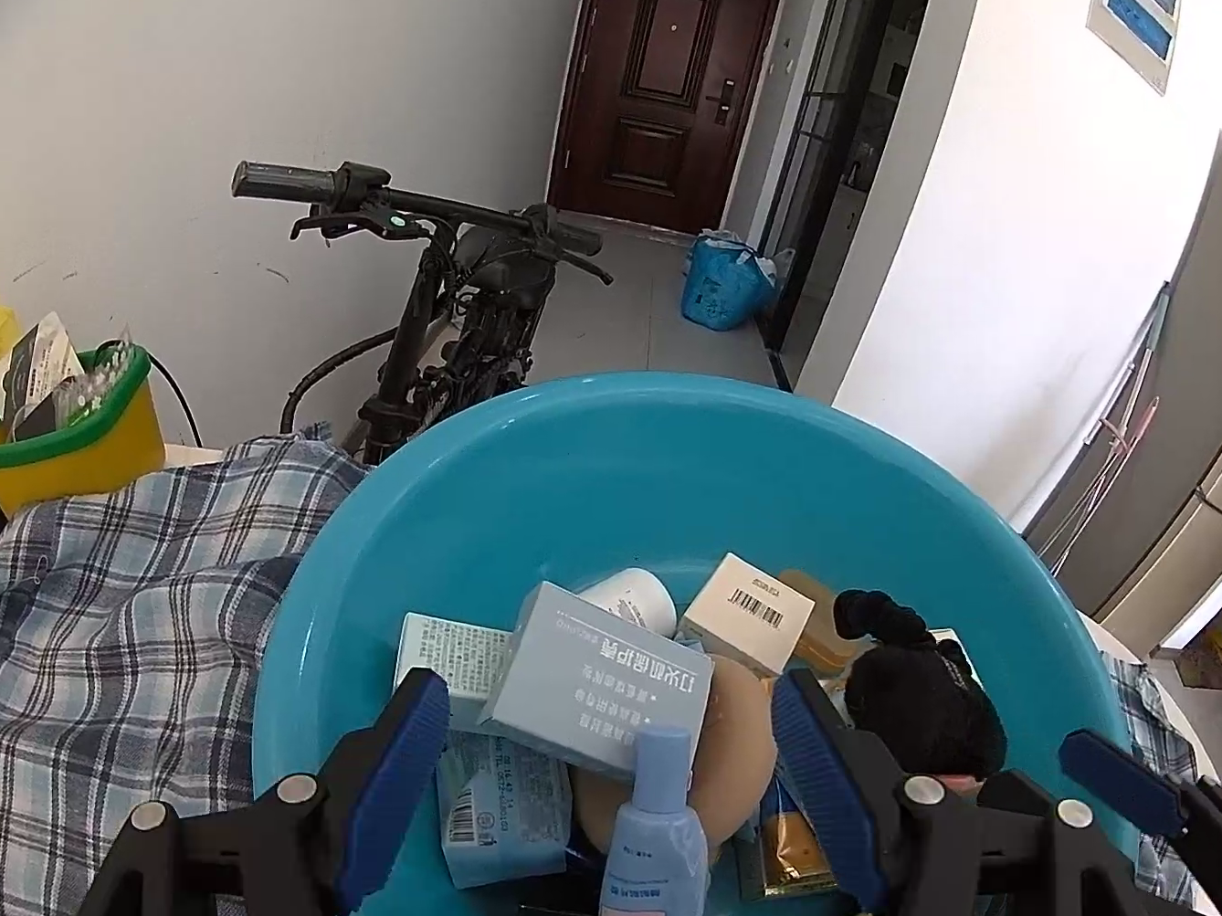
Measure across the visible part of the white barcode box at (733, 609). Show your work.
True size ≈ 5.0 cm
Edge pixels: (700, 591), (795, 644)
Size in the image = √((795 − 700)² + (644 − 591)²) = 109 px
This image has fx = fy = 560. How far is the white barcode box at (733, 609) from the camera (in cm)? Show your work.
Distance = focal length × true size / size in the image = 560 × 5.0 / 109 = 25.7 cm
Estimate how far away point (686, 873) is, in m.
0.135
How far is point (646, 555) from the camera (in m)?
0.298
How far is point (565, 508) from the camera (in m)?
0.267
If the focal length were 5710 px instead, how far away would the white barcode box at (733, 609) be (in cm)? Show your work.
Distance = focal length × true size / size in the image = 5710 × 5.0 / 109 = 261.9 cm
